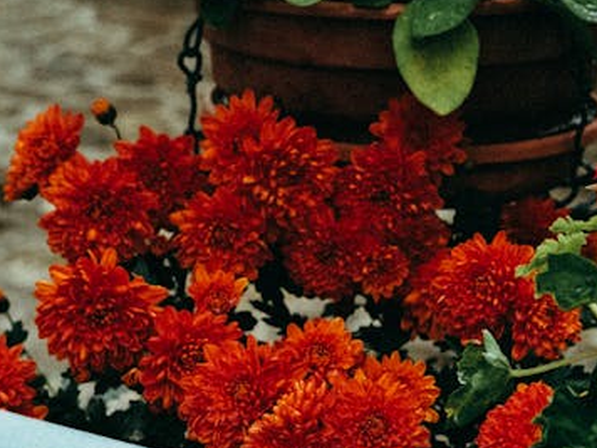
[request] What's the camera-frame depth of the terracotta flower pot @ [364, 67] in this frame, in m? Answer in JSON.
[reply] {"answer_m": 1.51}
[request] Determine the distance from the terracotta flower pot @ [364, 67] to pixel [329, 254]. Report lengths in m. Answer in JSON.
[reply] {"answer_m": 0.14}
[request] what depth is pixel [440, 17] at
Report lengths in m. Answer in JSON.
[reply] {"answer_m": 1.45}
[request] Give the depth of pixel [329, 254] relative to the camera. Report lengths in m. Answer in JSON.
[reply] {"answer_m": 1.45}
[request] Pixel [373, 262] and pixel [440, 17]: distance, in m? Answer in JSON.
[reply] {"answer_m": 0.14}
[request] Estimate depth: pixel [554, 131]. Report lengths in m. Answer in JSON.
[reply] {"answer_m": 1.58}
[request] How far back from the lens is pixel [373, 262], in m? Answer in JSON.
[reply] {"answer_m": 1.44}
